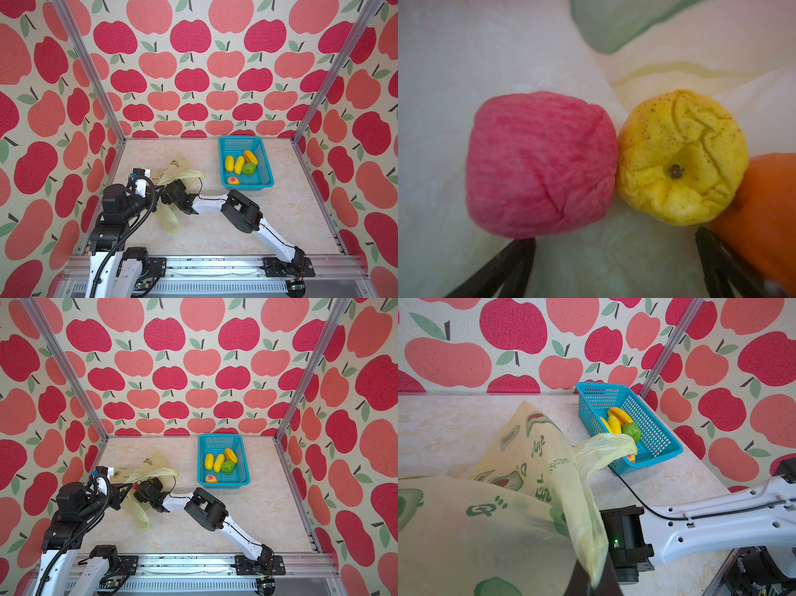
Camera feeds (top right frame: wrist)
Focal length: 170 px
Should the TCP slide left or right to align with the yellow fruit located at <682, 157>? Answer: It's right for the yellow fruit located at <682, 157>.
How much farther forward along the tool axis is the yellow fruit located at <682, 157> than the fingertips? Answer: The yellow fruit located at <682, 157> is 8mm ahead.
